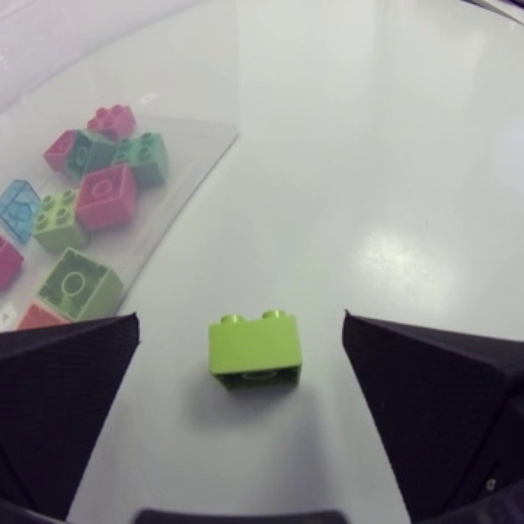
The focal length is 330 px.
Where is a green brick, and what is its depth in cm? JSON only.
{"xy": [255, 351], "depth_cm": 10.8}
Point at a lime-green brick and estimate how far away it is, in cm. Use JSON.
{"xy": [60, 233], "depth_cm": 10.8}
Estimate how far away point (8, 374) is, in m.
0.044
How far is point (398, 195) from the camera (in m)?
0.179
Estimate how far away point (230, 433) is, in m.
0.118
